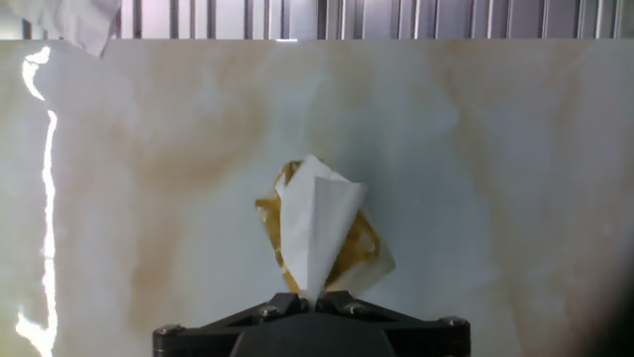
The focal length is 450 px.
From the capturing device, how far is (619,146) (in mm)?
450

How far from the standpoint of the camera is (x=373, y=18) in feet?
1.507
